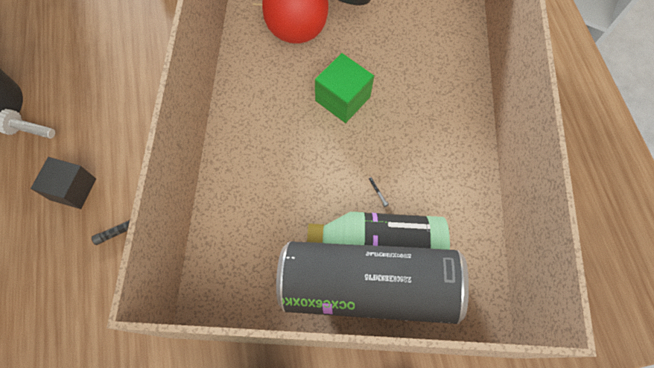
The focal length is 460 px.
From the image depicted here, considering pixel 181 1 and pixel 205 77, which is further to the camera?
pixel 205 77

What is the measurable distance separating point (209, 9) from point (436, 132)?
0.255 meters

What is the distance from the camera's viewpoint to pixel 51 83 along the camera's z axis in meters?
0.487

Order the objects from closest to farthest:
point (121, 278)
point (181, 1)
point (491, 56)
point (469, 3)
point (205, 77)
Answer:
1. point (121, 278)
2. point (181, 1)
3. point (205, 77)
4. point (491, 56)
5. point (469, 3)

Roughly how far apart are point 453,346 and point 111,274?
0.302m

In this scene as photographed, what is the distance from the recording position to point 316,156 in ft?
1.498

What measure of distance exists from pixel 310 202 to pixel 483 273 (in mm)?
171

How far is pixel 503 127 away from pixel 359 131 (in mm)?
139

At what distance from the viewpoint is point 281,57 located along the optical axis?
498mm

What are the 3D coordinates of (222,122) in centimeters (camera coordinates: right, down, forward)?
(-10.6, -6.2, 46.9)

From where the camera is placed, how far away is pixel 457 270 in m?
0.318

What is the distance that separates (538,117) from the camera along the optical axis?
0.373m

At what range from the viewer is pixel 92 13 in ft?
1.706

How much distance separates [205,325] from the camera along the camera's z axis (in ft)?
1.307

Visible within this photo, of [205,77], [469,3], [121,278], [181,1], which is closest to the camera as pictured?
[121,278]

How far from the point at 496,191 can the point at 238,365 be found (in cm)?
28.3

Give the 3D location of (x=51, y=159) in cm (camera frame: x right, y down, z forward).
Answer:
(-24.9, -2.3, 42.0)

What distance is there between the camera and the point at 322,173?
0.450m

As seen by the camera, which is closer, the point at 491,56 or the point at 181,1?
the point at 181,1

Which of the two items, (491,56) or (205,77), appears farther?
(491,56)

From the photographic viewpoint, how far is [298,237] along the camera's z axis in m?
0.427

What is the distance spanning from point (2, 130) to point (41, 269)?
144 millimetres

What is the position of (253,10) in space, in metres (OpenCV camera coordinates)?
(-0.082, -0.195, 0.521)
